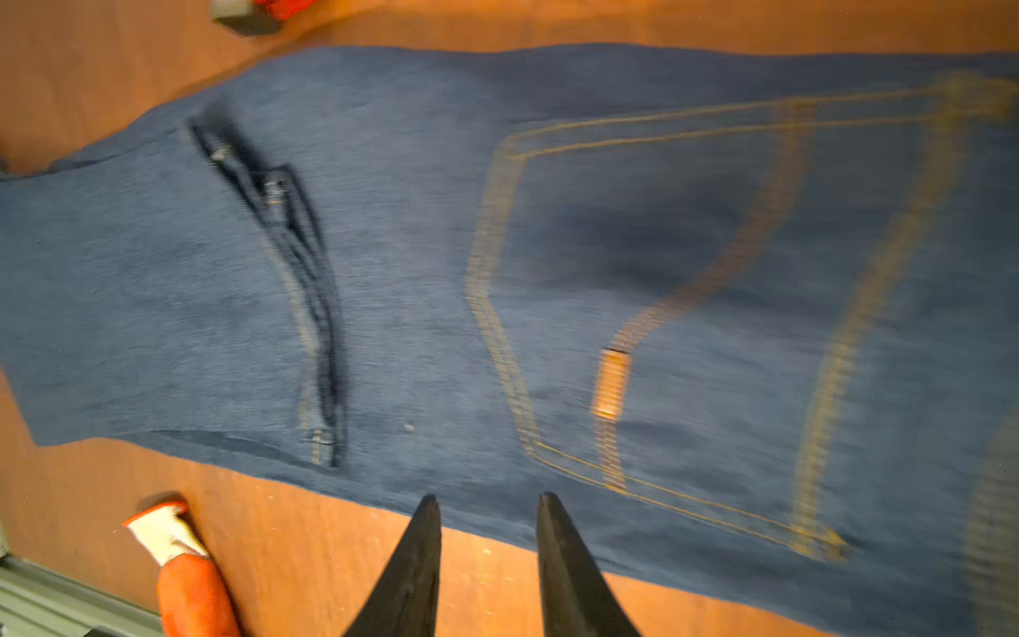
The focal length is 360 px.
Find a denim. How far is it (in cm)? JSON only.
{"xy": [751, 222], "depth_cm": 12.6}
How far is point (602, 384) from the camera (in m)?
0.156
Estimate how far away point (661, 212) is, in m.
0.132
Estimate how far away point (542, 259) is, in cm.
14.8
